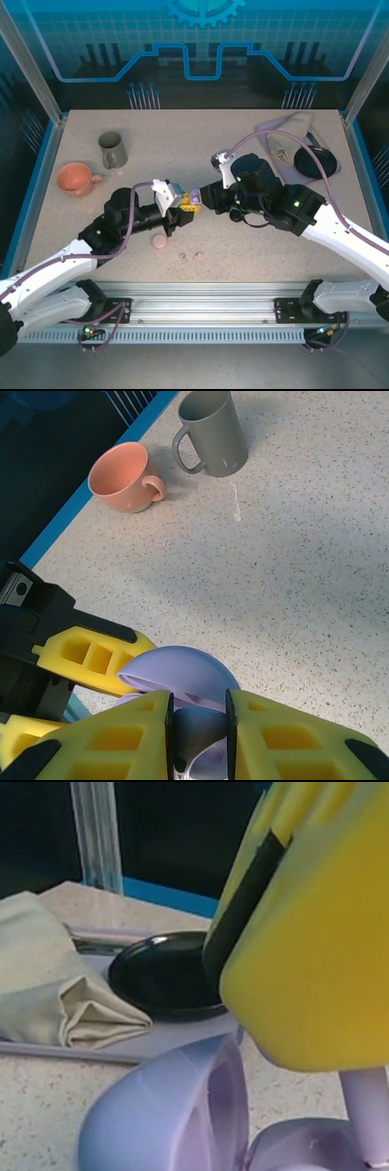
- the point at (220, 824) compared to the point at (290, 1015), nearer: The point at (290, 1015).
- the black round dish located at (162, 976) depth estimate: 644 millimetres.
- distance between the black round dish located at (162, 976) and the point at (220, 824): 256 millimetres.
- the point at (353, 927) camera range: 62 millimetres.
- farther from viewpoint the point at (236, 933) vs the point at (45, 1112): The point at (45, 1112).
